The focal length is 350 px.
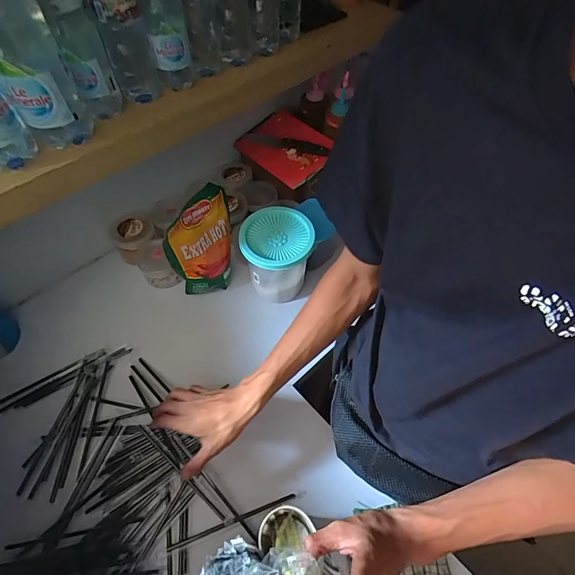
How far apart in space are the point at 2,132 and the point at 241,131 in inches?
20.22

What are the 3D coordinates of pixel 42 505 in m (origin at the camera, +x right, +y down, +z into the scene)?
(-0.367, 0.327, 0.527)

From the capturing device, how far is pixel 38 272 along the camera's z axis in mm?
710

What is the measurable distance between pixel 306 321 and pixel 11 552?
1.713 ft

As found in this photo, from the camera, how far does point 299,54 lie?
0.702 metres

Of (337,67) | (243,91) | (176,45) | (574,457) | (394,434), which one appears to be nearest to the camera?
(574,457)

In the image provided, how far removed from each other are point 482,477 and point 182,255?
1.722 ft

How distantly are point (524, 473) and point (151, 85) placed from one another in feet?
2.390

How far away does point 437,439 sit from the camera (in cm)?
41.0

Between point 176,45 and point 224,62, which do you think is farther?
point 224,62

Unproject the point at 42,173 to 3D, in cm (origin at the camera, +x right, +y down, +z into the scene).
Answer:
(-33.8, -15.7, 48.4)

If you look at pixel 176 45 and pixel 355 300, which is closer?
pixel 355 300

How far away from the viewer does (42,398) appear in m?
0.612

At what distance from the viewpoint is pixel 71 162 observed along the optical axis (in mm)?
502

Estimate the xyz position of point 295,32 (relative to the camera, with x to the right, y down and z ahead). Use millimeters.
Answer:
(18, -538, 740)

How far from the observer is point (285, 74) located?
0.685m

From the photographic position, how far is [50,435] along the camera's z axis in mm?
578

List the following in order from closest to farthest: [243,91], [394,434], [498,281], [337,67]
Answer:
[498,281]
[394,434]
[243,91]
[337,67]

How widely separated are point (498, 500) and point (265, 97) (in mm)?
728

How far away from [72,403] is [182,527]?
27.5cm

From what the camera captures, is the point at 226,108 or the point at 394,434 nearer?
the point at 394,434

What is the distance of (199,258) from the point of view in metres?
0.628

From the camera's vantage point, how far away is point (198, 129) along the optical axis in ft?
2.019
